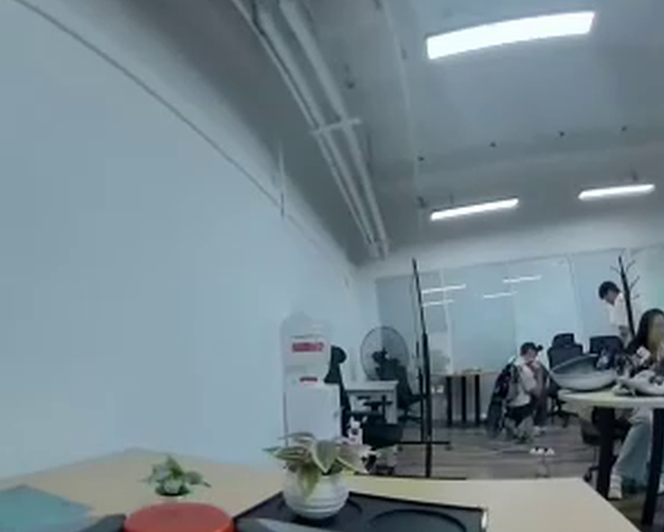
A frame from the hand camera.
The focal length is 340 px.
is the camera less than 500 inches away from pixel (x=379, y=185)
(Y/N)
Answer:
Y.
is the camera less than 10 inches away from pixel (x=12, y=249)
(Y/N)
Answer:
N.
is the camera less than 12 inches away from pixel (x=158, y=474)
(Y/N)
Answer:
N.
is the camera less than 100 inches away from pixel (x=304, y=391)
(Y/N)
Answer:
Y.
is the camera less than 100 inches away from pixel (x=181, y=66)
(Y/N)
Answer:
Y.
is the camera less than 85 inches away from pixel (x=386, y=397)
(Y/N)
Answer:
N.
